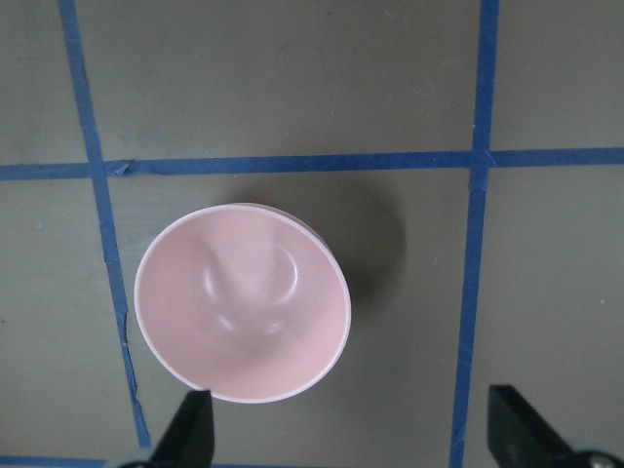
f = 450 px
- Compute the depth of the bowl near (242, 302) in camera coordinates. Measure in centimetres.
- 29.9 cm
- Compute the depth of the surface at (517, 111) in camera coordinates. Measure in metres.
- 0.253 m
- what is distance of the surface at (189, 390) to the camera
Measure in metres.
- 0.331 m
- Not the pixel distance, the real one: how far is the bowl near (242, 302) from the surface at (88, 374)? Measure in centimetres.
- 13.6 cm
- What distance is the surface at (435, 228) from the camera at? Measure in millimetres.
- 277 mm
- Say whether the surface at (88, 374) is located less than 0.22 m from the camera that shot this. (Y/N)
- N
